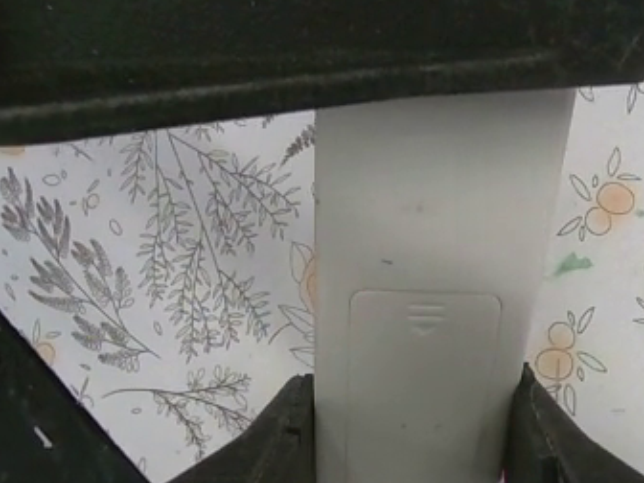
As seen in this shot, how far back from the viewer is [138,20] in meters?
0.077

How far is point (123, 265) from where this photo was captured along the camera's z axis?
0.320 meters

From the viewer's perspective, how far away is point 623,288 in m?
0.244

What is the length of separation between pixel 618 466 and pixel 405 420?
0.143ft

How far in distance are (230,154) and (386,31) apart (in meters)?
0.234

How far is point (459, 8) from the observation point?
3.12 inches

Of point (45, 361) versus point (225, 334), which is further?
point (45, 361)

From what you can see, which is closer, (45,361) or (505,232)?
(505,232)

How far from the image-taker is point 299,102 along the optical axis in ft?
0.265

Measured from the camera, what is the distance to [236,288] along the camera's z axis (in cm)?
29.9

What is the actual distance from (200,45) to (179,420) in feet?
0.792

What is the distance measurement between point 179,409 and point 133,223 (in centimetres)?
7.9

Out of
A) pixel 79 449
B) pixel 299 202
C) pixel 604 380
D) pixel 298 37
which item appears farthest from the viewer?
pixel 79 449

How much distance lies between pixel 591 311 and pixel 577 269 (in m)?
0.015

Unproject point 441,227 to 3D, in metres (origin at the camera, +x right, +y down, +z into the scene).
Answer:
(0.018, -0.002, 0.111)

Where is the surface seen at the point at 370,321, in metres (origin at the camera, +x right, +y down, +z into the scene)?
(0.008, 0.013, 0.119)

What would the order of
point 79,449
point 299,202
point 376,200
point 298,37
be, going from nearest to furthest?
1. point 298,37
2. point 376,200
3. point 299,202
4. point 79,449

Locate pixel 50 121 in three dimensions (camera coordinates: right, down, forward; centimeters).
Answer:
(-2.5, -1.1, 7.4)

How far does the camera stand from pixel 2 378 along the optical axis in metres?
0.336

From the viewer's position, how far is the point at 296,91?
0.080 metres

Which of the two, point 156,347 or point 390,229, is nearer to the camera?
point 390,229

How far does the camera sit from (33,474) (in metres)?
0.322
